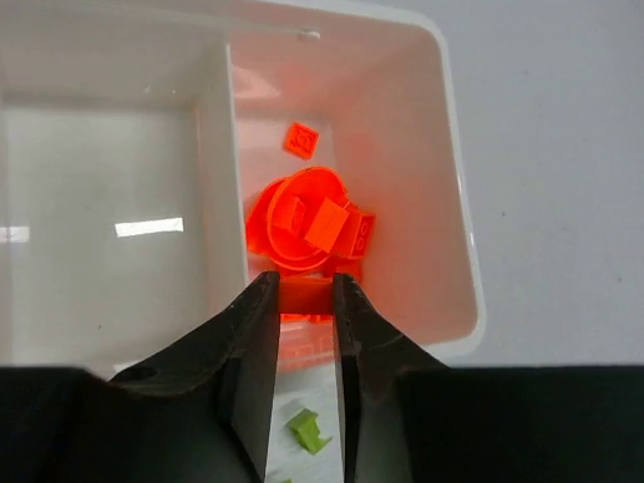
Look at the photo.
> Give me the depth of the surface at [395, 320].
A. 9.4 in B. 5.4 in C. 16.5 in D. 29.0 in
A. 9.4 in
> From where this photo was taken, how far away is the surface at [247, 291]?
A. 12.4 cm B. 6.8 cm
A. 12.4 cm
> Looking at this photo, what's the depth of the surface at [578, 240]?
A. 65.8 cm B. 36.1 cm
B. 36.1 cm
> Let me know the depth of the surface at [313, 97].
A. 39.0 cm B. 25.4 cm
B. 25.4 cm
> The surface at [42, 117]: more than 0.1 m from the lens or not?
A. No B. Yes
B. Yes
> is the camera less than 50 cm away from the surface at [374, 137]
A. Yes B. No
A. Yes
